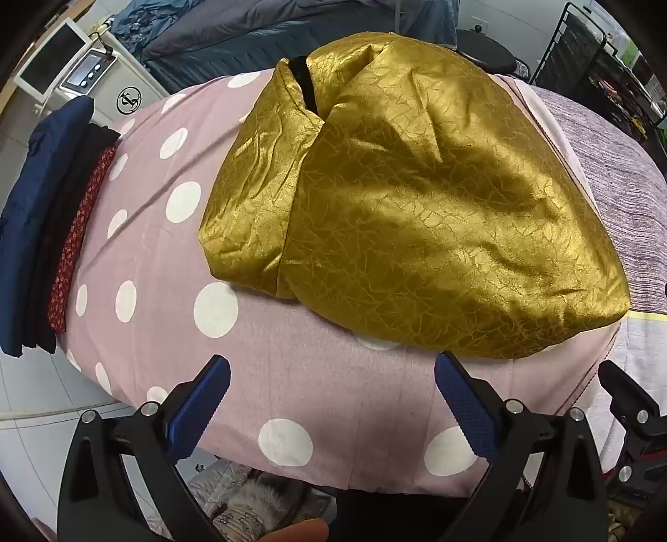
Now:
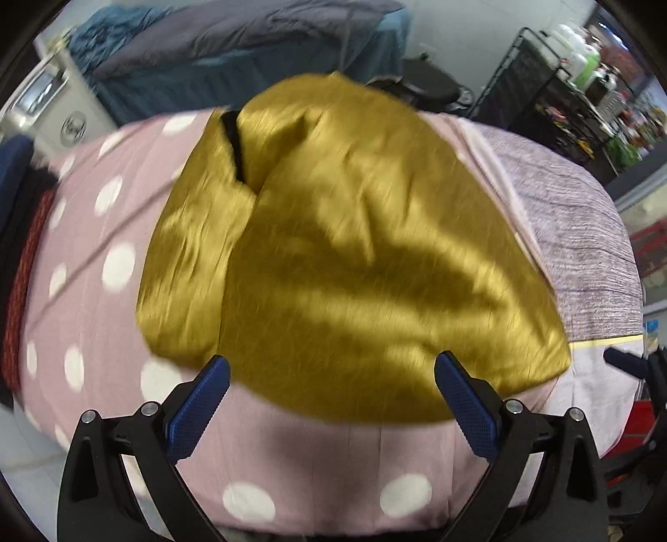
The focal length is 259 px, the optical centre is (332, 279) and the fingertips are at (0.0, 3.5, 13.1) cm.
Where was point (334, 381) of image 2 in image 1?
[400, 283]
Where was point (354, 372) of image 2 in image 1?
[420, 273]
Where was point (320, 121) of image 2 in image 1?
[384, 49]
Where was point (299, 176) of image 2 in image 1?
[368, 89]
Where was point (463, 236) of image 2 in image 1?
[520, 149]
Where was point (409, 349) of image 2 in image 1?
[475, 251]
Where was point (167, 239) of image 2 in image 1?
[237, 163]
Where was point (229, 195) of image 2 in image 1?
[300, 117]
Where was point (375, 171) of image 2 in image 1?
[436, 86]
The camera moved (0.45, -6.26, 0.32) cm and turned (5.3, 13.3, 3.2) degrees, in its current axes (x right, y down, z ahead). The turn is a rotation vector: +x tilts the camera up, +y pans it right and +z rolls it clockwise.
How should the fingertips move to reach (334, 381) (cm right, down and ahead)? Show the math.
In image 1: (400, 283)
Lens distortion: too large to triangulate
Depth ~ 21.1 cm
Right of the camera ~ 0.2 cm
Down from the camera ~ 8.8 cm
From the fingertips = (right, down, depth) - fingertips = (0.2, 8.8, 21.1) - (0.0, 3.5, 13.1) = (0.2, 5.3, 8.0) cm
Between the fingers? no
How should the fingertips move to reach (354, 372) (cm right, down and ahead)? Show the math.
In image 1: (420, 273)
Lens distortion: small
Corrected for the turn = (420, 273) rotated by (-5.3, -13.3, -3.2) degrees = (357, 294)
Disparity in y = 294 - 372 = -78 px
Pixels from centre = 294 - 279 = 15 px
Depth = (focal length * move down - pixels from centre * move ahead) / disparity = (259 * (-6.26) - 15 * 0.32) / (-78) = (-1621.34 - 4.8) / (-78) = -1626.14 / (-78) = 20.8 cm
Right of the camera ~ 1.9 cm
Down from the camera ~ 7.9 cm
From the fingertips = (right, down, depth) - fingertips = (1.9, 7.9, 20.8) - (0.0, 3.5, 13.1) = (1.9, 4.4, 7.7) cm
Between the fingers? no
